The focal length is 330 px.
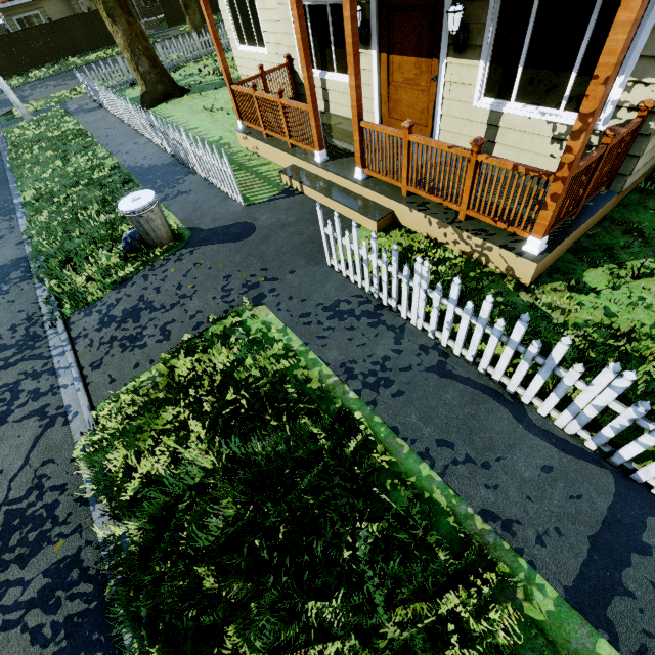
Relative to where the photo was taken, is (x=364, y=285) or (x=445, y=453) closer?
(x=445, y=453)

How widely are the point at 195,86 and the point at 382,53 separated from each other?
10648 mm

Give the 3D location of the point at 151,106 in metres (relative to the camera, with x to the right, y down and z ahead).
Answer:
(-6.73, -8.46, 12.56)

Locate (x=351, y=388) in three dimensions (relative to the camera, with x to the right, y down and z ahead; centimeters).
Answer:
(28, 72, 386)

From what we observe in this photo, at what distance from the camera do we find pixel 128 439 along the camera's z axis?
3.88m

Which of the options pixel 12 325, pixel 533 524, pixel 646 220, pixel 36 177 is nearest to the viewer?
pixel 533 524

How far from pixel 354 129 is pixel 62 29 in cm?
3324

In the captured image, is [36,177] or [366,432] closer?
[366,432]

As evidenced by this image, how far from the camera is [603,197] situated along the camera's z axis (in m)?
4.59

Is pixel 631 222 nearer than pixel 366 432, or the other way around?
pixel 366 432

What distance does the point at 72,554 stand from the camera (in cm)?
332

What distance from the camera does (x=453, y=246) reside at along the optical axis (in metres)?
4.91

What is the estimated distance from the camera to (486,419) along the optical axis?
11.1 feet

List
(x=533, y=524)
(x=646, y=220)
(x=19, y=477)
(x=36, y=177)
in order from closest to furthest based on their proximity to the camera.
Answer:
(x=533, y=524) → (x=19, y=477) → (x=646, y=220) → (x=36, y=177)

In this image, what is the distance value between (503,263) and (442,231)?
1001 millimetres

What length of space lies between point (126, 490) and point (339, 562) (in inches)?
95.8

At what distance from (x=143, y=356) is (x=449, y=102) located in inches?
259

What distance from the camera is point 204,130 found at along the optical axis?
10.1 metres

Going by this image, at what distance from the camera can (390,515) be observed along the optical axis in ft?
9.39

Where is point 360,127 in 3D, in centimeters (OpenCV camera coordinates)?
(54, -323, 529)

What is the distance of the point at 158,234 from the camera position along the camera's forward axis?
6.04m

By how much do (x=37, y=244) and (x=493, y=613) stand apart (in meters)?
9.94

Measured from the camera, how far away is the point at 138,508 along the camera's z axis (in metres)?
3.32
